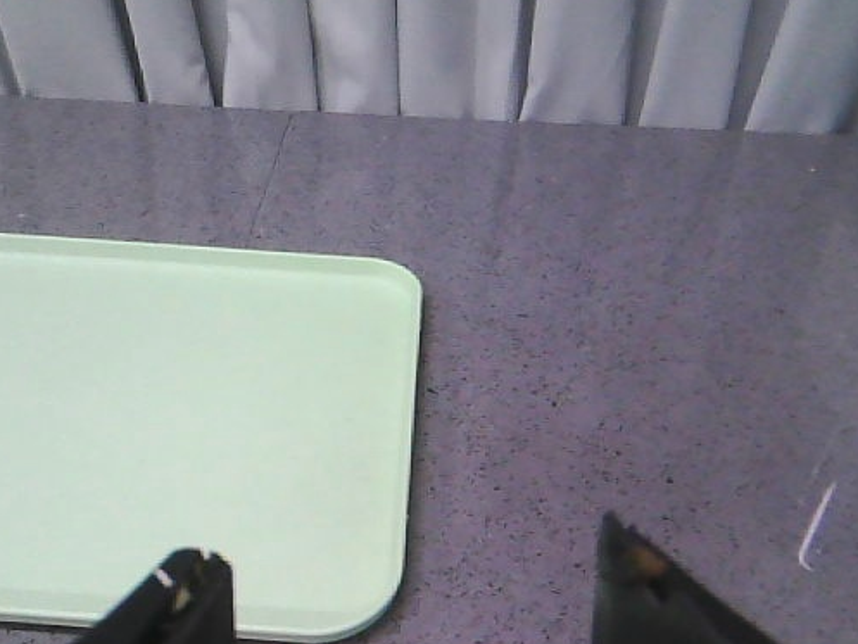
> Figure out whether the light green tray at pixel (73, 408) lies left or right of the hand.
left
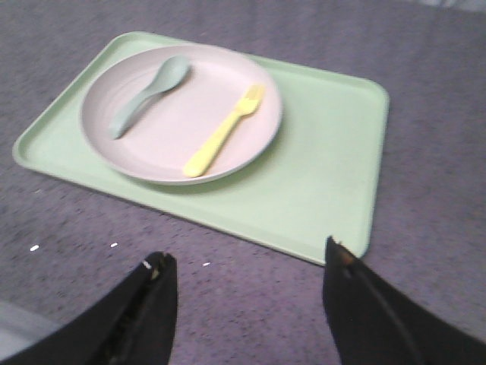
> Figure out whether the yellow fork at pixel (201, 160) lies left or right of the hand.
left
